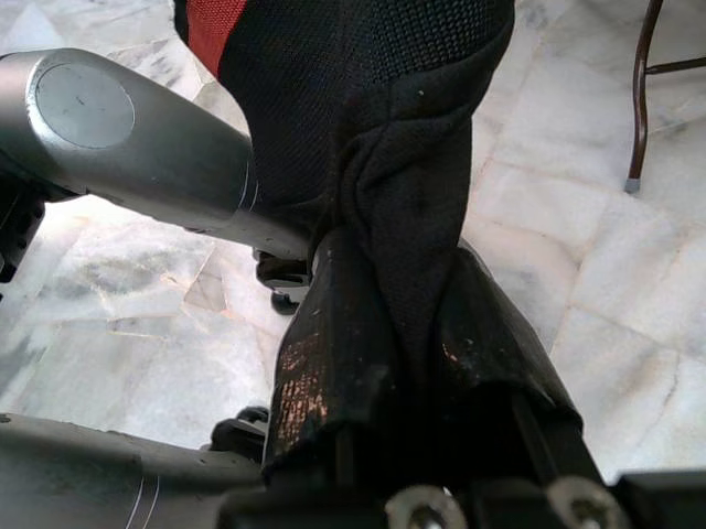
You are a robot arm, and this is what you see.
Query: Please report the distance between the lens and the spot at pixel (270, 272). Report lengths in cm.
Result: 49.2
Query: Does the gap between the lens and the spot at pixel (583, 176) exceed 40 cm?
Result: yes
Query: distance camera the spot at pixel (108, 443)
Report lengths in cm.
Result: 27.6
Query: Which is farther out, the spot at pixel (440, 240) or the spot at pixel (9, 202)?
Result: spot at pixel (9, 202)
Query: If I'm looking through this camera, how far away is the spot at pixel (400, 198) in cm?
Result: 6.8
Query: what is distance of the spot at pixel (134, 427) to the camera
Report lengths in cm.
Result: 81.3
